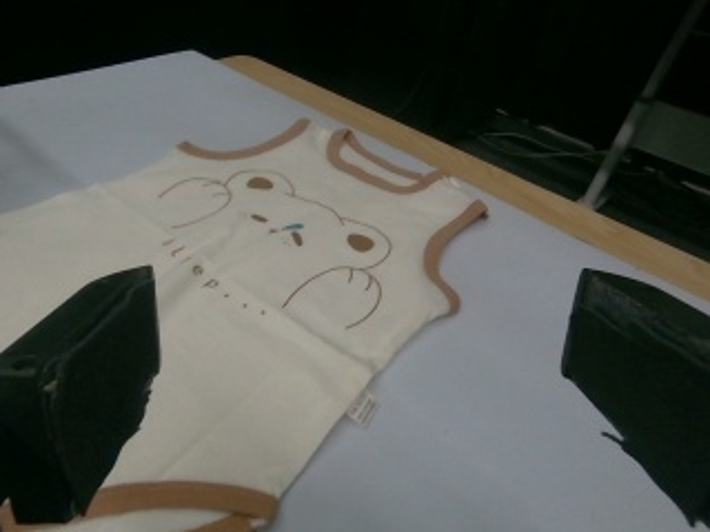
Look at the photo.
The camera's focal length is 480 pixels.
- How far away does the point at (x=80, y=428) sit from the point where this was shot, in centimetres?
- 6.3 cm
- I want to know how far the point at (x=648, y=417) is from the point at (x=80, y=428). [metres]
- 0.084 m
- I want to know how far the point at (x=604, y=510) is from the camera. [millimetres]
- 242 mm
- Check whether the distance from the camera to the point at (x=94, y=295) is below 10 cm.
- Yes
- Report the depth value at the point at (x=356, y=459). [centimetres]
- 23.9 cm
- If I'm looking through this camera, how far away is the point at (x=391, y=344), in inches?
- 11.7 in
